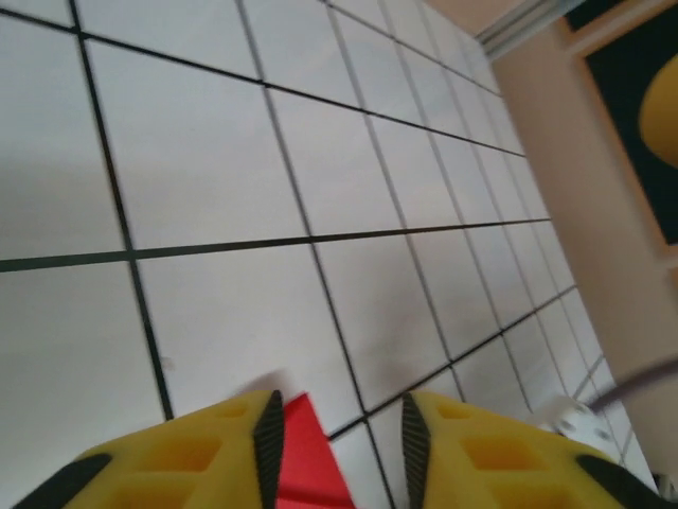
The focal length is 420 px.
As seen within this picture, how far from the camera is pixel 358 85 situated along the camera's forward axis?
0.33 m

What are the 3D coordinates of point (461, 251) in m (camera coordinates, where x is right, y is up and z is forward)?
(0.109, 0.004, 0.366)

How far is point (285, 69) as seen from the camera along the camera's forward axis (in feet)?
0.89

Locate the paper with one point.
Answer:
(302, 451)

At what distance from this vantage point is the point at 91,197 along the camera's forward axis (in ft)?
0.52

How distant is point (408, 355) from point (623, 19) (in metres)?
0.64

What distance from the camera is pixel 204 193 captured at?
0.20 metres

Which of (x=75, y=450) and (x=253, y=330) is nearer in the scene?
(x=75, y=450)

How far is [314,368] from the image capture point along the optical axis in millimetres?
208

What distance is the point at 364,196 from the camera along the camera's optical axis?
0.942ft

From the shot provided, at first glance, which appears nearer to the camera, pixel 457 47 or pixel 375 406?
pixel 375 406

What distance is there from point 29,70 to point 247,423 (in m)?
0.16

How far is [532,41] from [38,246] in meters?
0.75

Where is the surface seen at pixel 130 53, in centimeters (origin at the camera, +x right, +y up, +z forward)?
(-9.5, 9.4, 19.1)

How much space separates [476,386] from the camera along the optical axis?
31.1 centimetres

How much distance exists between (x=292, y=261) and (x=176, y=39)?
0.13m

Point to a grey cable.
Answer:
[636,383]

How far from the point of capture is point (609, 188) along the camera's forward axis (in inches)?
24.14

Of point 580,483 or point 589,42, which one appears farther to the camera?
point 589,42
